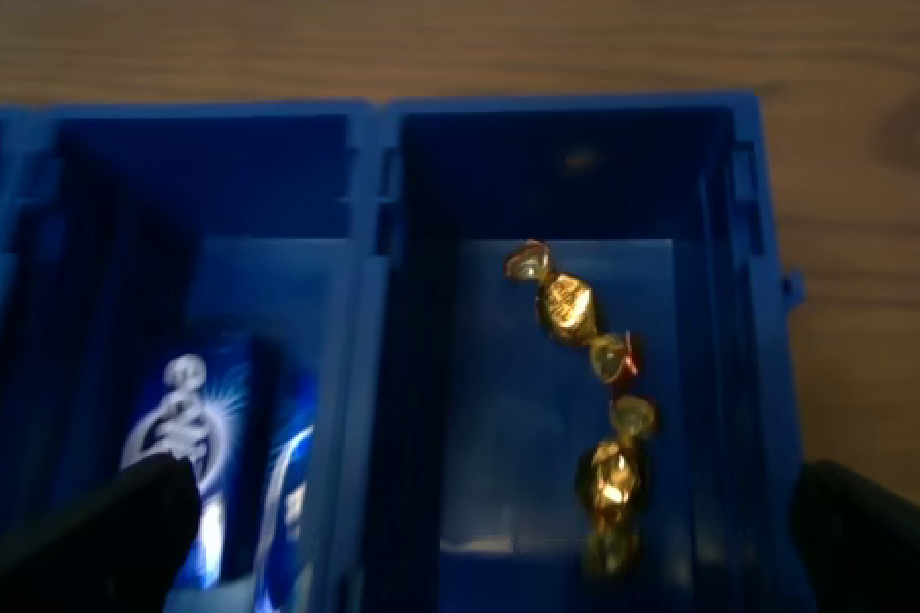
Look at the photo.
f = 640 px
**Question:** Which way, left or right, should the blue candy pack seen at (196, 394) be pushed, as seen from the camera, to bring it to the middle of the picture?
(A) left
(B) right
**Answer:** (B)

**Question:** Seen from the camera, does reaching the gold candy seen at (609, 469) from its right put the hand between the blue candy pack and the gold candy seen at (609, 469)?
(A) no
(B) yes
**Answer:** (A)

